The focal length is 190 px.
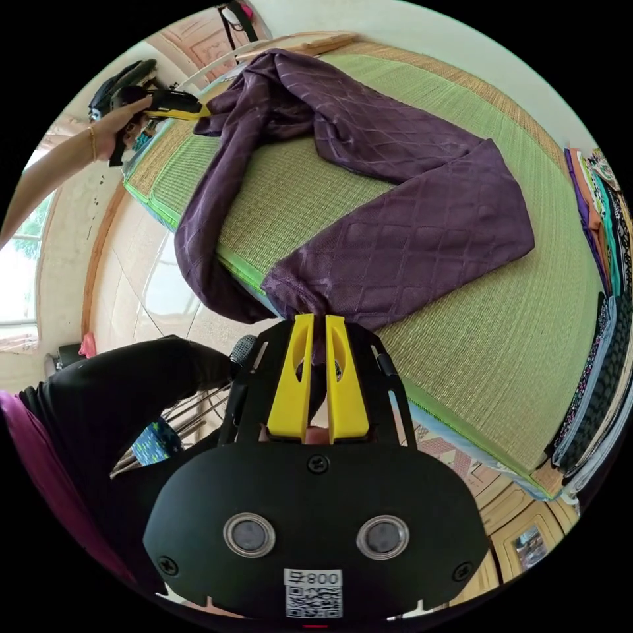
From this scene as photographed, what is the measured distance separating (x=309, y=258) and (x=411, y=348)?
0.150 meters

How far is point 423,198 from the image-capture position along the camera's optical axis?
0.544ft

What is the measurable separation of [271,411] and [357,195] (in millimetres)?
242

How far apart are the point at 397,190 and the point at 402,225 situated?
0.164 feet

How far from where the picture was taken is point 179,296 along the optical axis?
1.034m

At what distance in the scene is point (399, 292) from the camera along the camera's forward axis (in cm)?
18.0

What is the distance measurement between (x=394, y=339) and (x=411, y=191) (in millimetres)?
173

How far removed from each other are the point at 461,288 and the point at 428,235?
0.074 m

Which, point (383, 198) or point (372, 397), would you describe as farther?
point (383, 198)

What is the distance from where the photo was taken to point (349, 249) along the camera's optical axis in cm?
18.6

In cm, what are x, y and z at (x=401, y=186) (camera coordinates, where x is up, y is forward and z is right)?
(15.9, 17.2, 9.7)

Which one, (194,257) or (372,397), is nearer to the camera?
(372,397)

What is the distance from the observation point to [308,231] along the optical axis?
207 millimetres

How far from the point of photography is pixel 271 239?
0.214 metres

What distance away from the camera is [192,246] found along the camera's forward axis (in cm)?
20.2

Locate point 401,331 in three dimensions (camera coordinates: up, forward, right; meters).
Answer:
(-0.010, 0.191, 0.091)

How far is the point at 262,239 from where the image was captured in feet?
0.707

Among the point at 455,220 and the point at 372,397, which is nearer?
the point at 372,397

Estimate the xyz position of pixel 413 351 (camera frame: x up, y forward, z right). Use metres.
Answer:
(-0.032, 0.190, 0.105)

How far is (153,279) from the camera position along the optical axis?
1.076 meters

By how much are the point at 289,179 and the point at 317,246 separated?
12.1 cm
